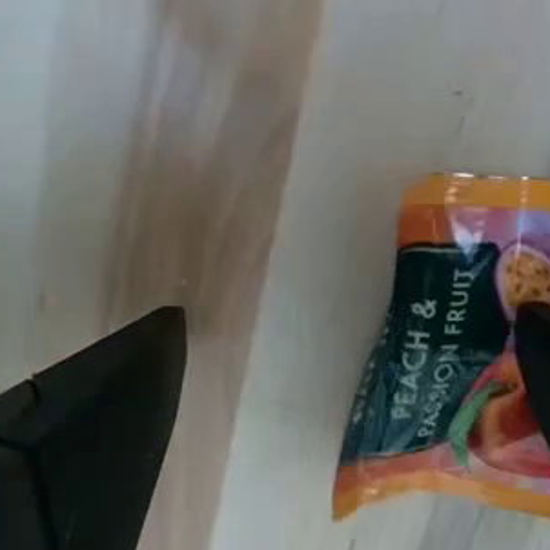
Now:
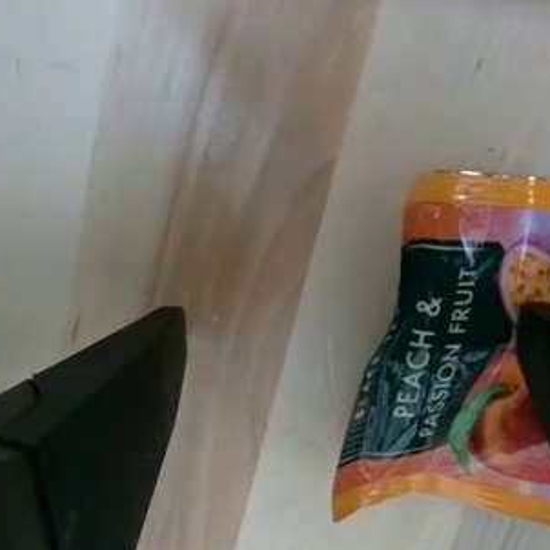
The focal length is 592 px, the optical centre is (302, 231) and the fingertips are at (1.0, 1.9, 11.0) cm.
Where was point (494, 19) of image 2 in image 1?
out of view
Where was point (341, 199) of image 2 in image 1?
[307, 150]
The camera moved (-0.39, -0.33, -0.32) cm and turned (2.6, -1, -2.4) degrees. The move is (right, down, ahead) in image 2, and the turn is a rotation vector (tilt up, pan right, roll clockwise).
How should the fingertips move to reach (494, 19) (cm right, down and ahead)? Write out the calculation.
In image 1: out of view, so can't triangulate
Estimated depth ≈ 9.5 cm
Right of the camera = (x − centre x) × depth / focal length = (494 − 302) × 9.5 / 592 = 3.1 cm
Down from the camera = (y − centre y) × depth / focal length = (19 − 231) × 9.5 / 592 = -3.4 cm
Offset = (right, down, depth) − fingertips = (3.1, -3.4, 9.5) − (1.0, 1.9, 11.0) = (2.1, -5.3, -1.5) cm
Between the fingers? no
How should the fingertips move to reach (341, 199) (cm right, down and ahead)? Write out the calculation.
In image 1: (307, 150)
Lens distortion: small
With the camera's turn undone = (307, 150) rotated by (-2.6, 1, 2.4) degrees = (320, 178)
Parallax in x = 320 − 341 = -21 px
Pixels from centre = 320 − 302 = 18 px
Depth = (focal length × move right − pixels from centre × move ahead) / parallax = (592 × (-0.39) − 18 × (-0.32)) / (-21) = (-230.88 − (-5.76)) / (-21) = -225.12 / (-21) = 10.7 cm
Right of the camera = (x − centre x) × depth / focal length = (341 − 302) × 10.7 / 592 = 0.7 cm
Down from the camera = (y − centre y) × depth / focal length = (199 − 231) × 10.7 / 592 = -0.6 cm
Offset = (right, down, depth) − fingertips = (0.7, -0.6, 10.7) − (1.0, 1.9, 11.0) = (-0.3, -2.5, -0.3) cm
Between the fingers? no
